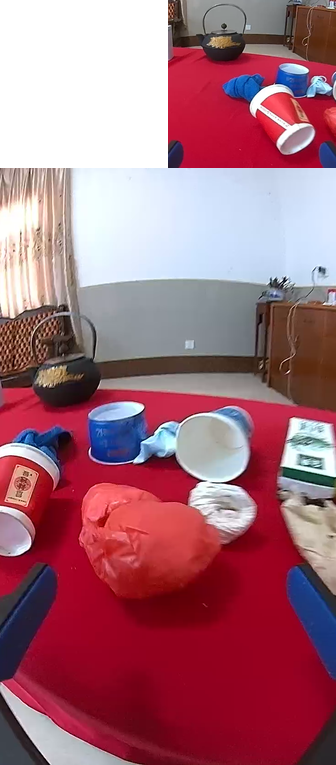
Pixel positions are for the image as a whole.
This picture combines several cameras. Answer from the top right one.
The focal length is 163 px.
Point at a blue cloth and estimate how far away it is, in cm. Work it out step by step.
Position in the image: (244, 84)
Opposite edges: (239, 98), (245, 74)
Span in pixels = sqrt((245 - 239)^2 + (98 - 74)^2) = 25 px
Actual span ≈ 4.7 cm
Depth = focal length * actual span / span in pixels = 163 * 4.7 / 25 = 30.6 cm
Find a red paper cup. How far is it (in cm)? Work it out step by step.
Position in the image: (281, 119)
Opposite edges: (265, 131), (300, 106)
Span in pixels = sqrt((300 - 265)^2 + (131 - 106)^2) = 43 px
Actual span ≈ 5.7 cm
Depth = focal length * actual span / span in pixels = 163 * 5.7 / 43 = 21.6 cm
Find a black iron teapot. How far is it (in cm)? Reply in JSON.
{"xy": [224, 44], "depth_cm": 47.9}
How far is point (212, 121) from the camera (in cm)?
25.9
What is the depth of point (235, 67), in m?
0.479
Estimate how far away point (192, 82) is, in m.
0.384
